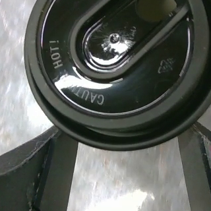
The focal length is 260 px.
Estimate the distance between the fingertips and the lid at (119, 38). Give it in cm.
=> 6.0
